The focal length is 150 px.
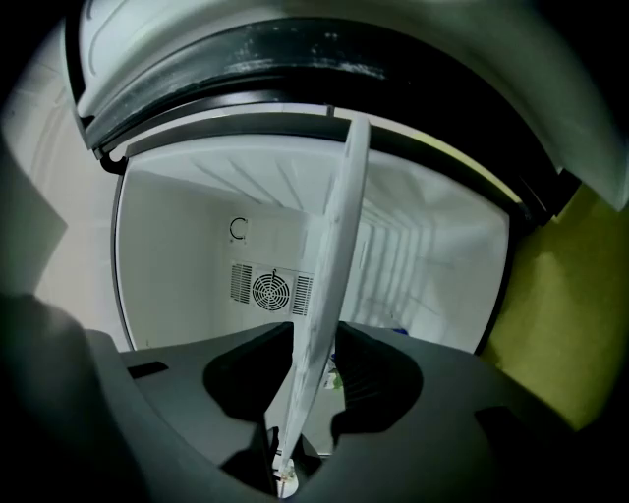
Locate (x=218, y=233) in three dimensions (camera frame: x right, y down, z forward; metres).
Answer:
(-0.199, -0.033, 0.285)

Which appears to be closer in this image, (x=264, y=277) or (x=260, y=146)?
(x=260, y=146)

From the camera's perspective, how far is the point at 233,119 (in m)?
0.075

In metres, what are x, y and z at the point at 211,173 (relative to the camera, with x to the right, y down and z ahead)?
(-0.107, -0.081, 0.131)

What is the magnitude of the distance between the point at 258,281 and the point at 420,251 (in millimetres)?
307

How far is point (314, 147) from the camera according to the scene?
0.082 meters

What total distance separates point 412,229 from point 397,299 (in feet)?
0.421

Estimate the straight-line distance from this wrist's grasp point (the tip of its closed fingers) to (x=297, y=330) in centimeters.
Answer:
24.5

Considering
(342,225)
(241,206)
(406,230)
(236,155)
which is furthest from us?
(241,206)

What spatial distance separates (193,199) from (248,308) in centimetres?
25.0

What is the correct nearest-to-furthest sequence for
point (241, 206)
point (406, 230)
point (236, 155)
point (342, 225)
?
1. point (342, 225)
2. point (236, 155)
3. point (406, 230)
4. point (241, 206)

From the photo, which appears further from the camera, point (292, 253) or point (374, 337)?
point (292, 253)

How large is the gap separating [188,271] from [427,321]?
1.282 ft

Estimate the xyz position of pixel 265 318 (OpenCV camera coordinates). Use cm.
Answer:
(-10.4, 15.9, 31.0)

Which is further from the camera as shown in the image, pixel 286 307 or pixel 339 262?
pixel 286 307

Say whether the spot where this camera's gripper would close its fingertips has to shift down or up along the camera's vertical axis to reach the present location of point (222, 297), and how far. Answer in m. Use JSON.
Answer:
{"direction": "down", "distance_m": 0.061}

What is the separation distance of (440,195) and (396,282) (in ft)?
0.655

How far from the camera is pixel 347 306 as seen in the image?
0.975 feet

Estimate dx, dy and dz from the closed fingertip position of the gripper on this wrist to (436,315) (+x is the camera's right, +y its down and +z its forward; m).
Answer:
(0.172, 0.036, 0.045)

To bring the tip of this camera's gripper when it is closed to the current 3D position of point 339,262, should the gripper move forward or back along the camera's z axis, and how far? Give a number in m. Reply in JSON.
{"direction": "back", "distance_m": 0.035}

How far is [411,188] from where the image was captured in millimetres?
106

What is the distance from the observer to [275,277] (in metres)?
0.296

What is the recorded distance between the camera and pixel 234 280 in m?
0.306

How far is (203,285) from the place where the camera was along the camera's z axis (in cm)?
26.5

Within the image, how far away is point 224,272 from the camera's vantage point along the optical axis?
0.306 meters

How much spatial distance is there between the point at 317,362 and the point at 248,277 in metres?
0.262

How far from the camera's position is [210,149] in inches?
3.33
